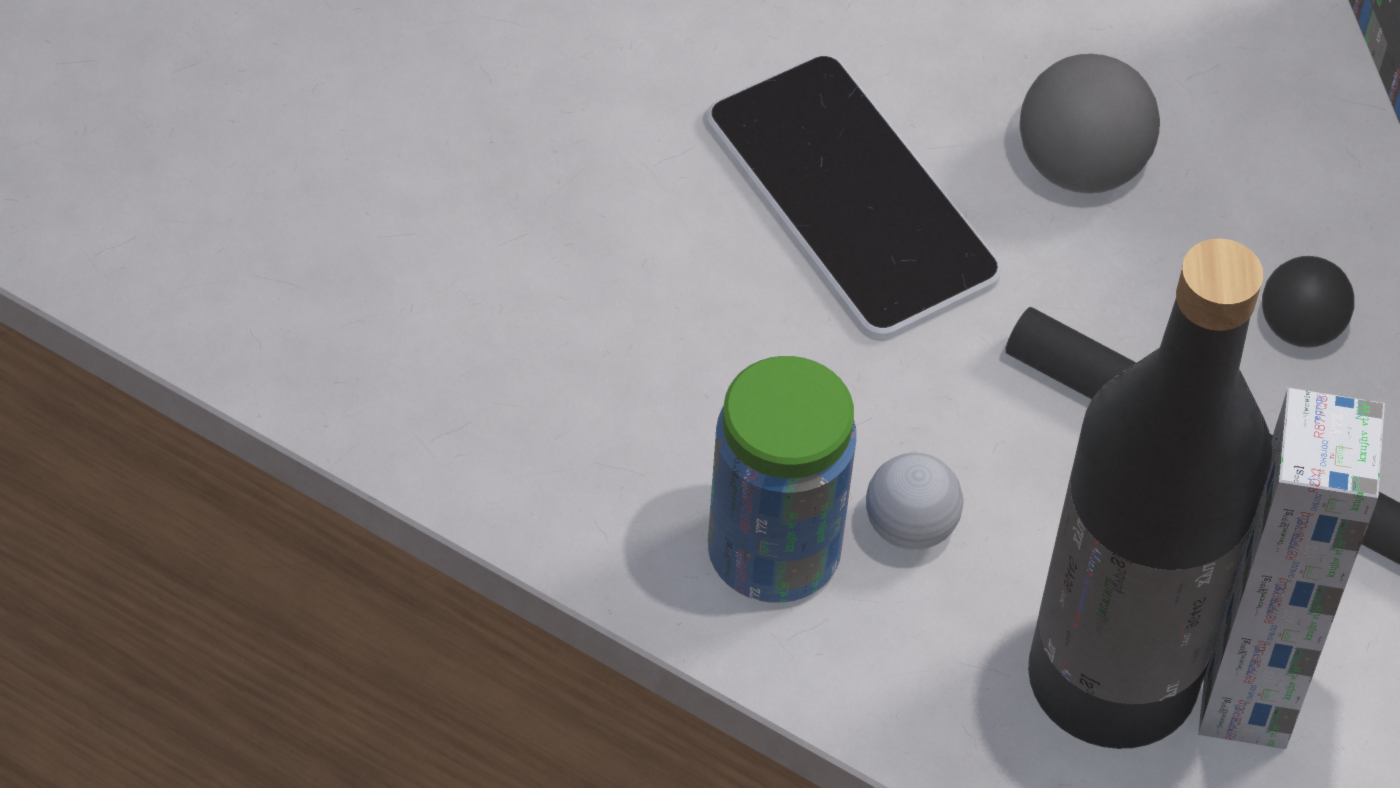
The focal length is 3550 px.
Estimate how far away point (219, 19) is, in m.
1.754
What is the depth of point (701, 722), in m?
2.344
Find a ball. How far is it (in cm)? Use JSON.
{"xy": [1308, 301], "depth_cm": 163.5}
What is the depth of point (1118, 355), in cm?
163.2
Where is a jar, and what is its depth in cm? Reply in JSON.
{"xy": [781, 479], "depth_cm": 149.5}
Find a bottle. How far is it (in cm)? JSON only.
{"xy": [1156, 518], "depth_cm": 139.0}
